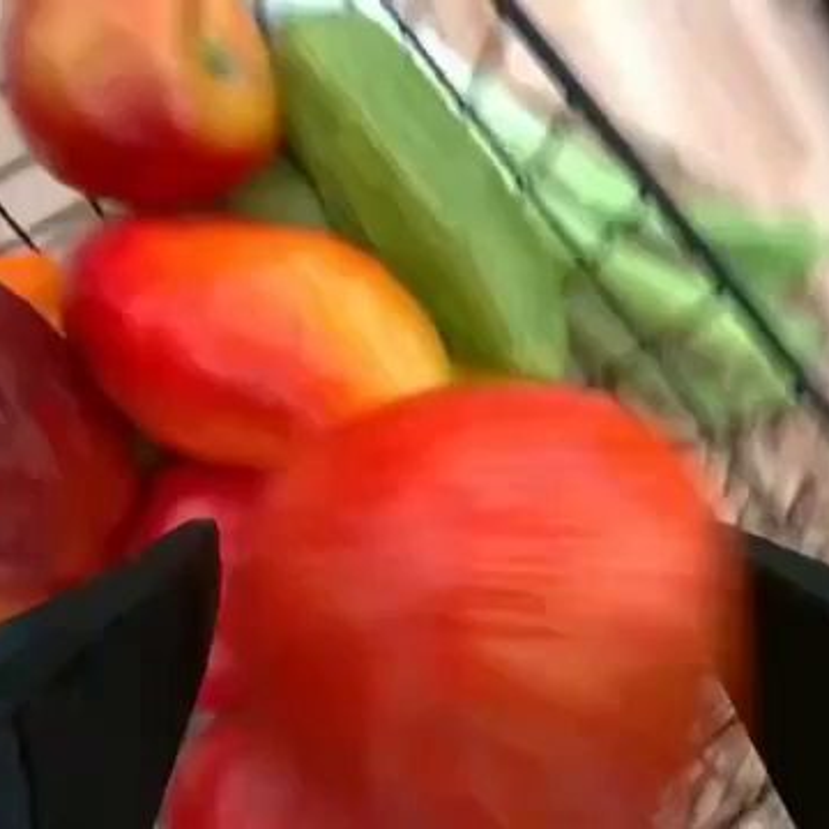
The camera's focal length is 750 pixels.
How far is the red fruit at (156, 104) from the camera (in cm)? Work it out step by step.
True span ≈ 6.1 cm
Edges: (12, 104), (275, 104)
Span in the image = 275 − 12 = 263 px
Distance = focal length × true span ÷ span in the image = 750 × 6.1 ÷ 263 = 17.4 cm
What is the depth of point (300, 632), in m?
0.085
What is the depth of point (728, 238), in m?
0.295
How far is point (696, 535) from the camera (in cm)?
8.7
